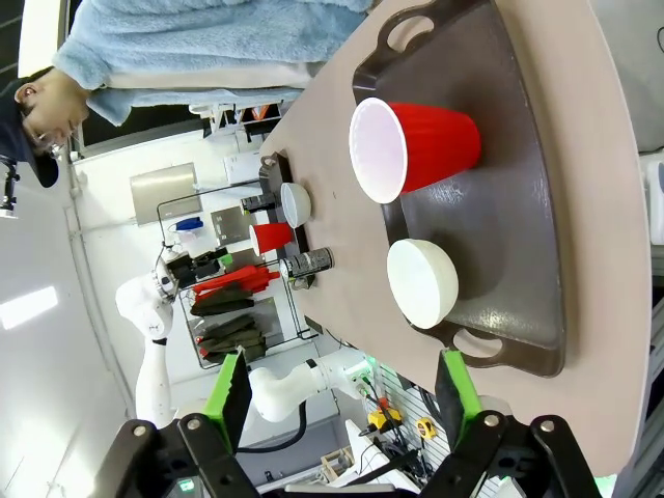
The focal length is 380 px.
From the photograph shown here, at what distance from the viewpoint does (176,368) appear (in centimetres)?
423.0

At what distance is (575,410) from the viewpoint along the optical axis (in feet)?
1.016

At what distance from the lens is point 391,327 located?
0.670 m

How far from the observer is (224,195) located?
429.5cm

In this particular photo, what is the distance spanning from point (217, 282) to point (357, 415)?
3.022 metres

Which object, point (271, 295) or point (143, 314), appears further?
point (271, 295)

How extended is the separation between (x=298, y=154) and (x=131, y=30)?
497mm

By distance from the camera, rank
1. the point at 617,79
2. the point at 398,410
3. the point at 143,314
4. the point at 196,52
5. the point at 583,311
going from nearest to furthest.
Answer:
1. the point at 617,79
2. the point at 583,311
3. the point at 196,52
4. the point at 143,314
5. the point at 398,410

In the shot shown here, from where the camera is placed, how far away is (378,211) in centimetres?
60.5

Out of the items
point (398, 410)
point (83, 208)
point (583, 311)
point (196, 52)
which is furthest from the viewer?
point (83, 208)

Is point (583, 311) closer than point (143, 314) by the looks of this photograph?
Yes

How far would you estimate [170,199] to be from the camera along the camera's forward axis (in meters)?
4.112

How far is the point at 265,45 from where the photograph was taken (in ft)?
1.943

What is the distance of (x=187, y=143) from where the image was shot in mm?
4196

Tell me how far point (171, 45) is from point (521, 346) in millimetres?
687

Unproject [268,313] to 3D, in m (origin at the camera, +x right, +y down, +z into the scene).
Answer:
(-0.821, 0.724, 4.688)

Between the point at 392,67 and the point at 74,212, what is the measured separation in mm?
4367

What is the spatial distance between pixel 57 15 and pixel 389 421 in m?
3.903

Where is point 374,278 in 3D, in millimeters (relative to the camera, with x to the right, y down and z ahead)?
(76, 40, 689)

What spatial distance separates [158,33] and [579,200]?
0.655 metres

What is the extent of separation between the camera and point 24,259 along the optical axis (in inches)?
95.28

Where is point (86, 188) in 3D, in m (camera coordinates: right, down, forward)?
(-2.960, -0.824, 3.792)

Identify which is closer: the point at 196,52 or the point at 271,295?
the point at 196,52
